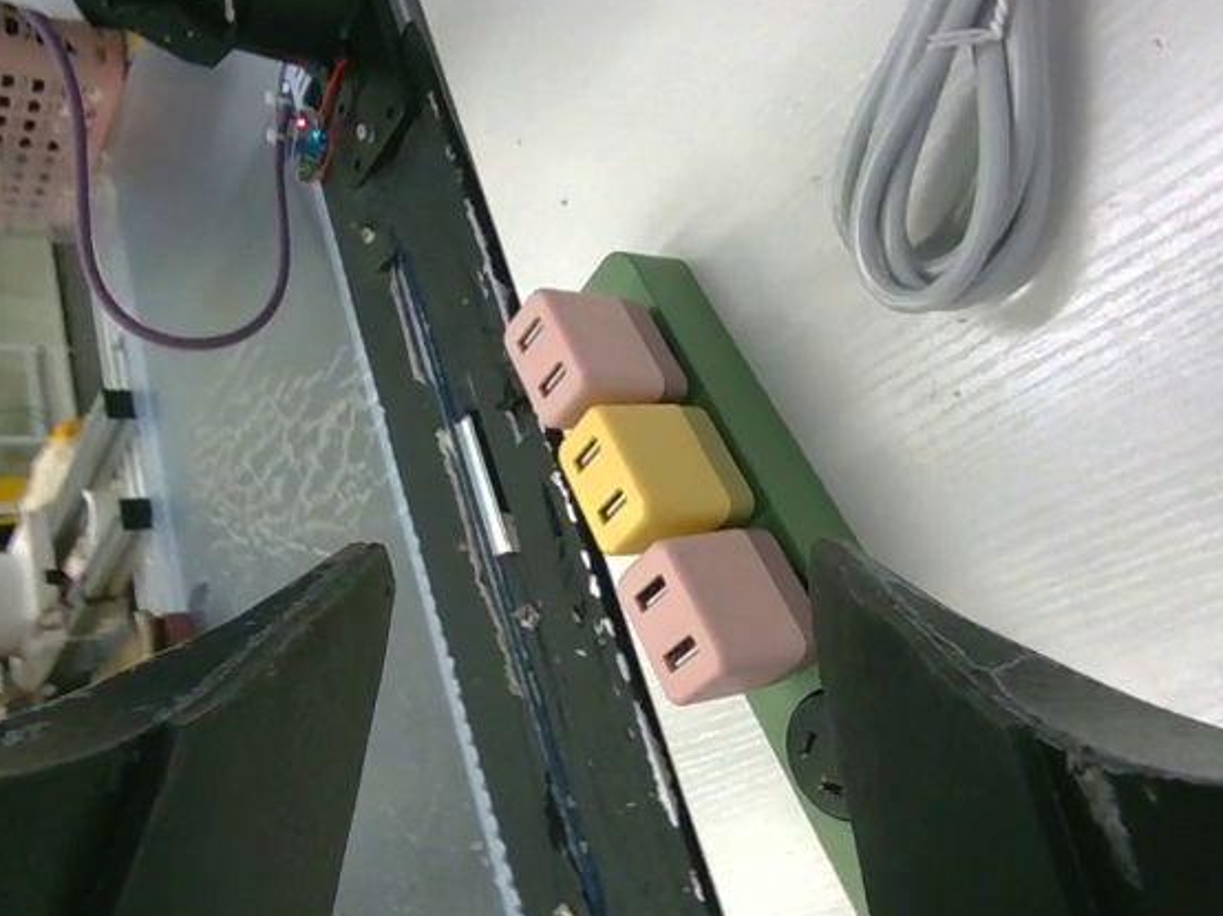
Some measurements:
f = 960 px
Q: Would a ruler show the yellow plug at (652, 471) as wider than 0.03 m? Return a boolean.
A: True
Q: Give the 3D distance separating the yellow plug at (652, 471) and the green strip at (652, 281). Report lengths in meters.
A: 0.091
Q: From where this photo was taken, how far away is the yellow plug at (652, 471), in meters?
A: 0.264
